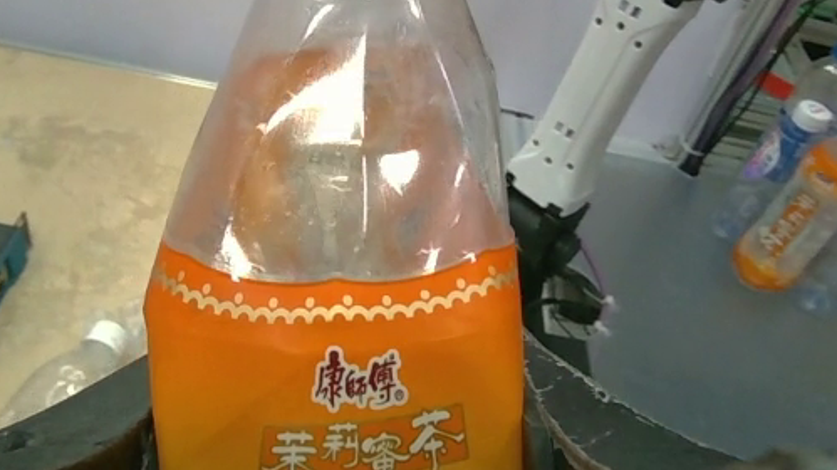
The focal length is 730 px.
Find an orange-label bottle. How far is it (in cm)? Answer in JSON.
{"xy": [337, 197], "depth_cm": 8.3}
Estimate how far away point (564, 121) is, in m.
0.56
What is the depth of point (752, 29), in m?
0.81
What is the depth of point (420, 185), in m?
0.09
